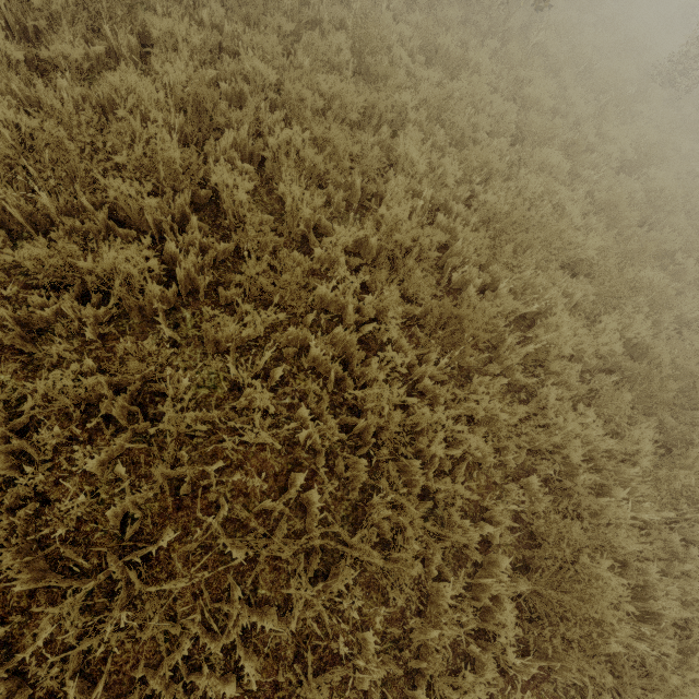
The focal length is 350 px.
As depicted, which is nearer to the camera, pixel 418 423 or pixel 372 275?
pixel 418 423

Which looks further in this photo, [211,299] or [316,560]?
[211,299]

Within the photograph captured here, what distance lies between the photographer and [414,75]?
21.1ft

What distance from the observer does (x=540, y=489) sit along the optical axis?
3.70 metres

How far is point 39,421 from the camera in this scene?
8.38 ft

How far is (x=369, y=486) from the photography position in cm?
315

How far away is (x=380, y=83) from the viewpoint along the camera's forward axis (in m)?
5.37

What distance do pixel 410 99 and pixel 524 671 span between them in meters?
6.96

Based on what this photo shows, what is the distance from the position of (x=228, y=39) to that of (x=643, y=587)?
26.4 feet

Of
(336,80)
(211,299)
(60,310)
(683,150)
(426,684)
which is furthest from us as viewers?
(683,150)

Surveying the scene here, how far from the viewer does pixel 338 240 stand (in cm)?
404

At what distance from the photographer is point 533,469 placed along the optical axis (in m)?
3.81

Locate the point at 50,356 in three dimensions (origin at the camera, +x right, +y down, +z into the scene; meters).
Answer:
(-2.35, 0.06, 2.75)

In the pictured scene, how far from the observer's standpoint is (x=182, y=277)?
3154mm

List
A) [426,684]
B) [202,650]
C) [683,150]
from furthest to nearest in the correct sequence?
[683,150] → [426,684] → [202,650]

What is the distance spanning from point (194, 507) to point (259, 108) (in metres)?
4.44

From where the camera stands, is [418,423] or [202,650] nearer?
[202,650]

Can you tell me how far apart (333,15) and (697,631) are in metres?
9.46

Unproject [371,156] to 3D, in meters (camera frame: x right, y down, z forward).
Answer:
(0.29, -2.54, 4.60)

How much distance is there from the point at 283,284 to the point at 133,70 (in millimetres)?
3012

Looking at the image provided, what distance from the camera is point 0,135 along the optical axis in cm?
305

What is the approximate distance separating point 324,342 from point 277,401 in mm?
755

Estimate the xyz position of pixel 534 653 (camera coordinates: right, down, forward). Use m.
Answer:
(1.59, 2.62, 3.01)
